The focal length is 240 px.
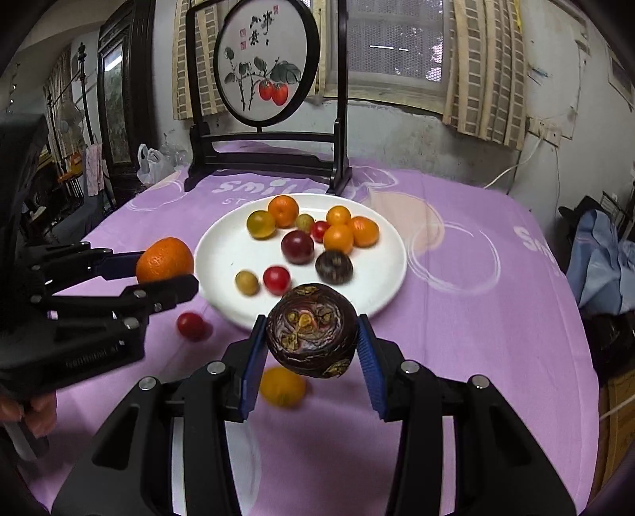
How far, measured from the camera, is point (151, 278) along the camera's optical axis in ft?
0.43

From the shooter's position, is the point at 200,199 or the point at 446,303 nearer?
the point at 446,303

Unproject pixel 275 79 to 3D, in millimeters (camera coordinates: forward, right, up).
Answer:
(341, -68, 315)

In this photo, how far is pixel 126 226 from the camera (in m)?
0.37

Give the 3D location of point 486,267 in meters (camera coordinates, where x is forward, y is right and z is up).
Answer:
(0.279, 0.239, -0.011)

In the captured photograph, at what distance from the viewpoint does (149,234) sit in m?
0.36

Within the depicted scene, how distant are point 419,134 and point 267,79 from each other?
2.460 feet

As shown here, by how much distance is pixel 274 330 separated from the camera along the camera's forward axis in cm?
10.6

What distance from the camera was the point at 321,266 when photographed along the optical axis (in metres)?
0.27

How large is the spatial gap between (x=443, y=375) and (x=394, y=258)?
148mm

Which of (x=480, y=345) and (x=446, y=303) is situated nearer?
(x=480, y=345)

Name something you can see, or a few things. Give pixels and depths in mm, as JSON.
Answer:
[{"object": "red tomato", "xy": [191, 326], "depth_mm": 213}, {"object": "dark purple passion fruit", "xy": [312, 330], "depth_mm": 103}, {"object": "round painted screen", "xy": [266, 72], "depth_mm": 341}, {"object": "yellow-orange fruit", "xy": [282, 387], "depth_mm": 161}]

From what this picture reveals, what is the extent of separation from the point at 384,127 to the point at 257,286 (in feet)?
3.05

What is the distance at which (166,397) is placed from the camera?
0.201 feet

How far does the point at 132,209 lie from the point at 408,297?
0.55m

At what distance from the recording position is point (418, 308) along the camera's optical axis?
9.81 inches

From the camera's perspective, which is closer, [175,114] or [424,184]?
[424,184]

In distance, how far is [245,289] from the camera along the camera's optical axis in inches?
9.96
